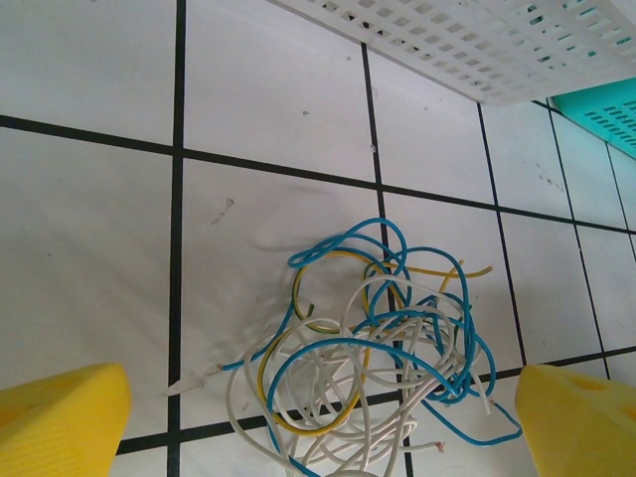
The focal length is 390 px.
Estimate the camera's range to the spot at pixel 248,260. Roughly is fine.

around 15 cm

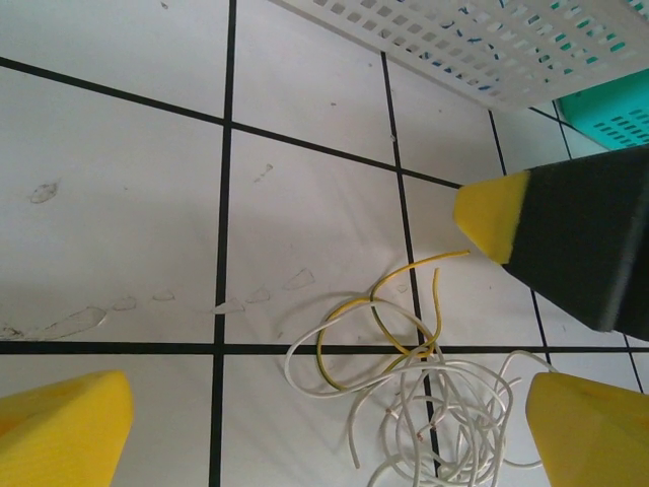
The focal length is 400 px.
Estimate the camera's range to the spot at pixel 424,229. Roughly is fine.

around 22 cm

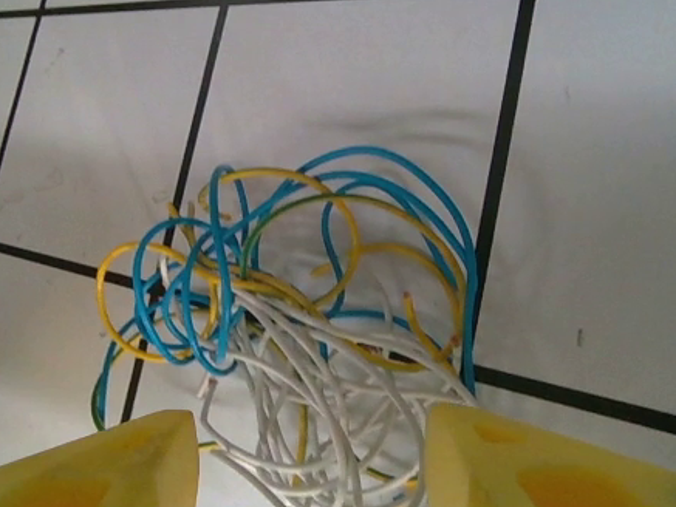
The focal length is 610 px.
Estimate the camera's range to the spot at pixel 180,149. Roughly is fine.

around 20 cm

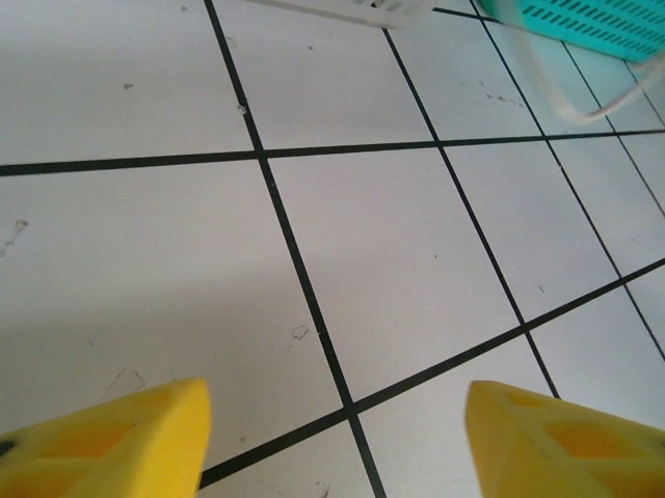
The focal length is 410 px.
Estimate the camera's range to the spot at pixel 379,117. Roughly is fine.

around 20 cm

